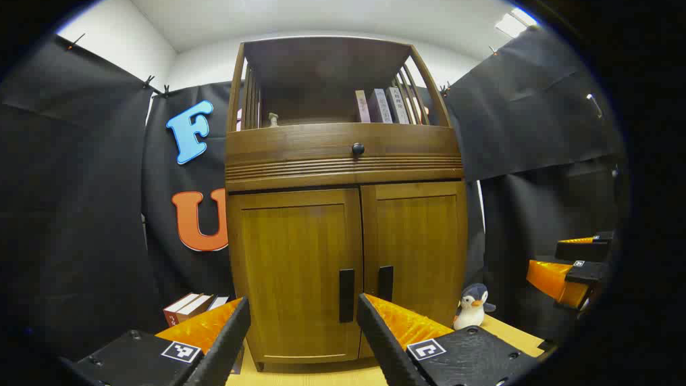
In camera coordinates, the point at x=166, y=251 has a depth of 682 mm.
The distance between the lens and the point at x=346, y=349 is 391 mm.
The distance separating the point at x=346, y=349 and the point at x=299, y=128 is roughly 584 mm.
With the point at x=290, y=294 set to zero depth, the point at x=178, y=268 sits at 309 mm.
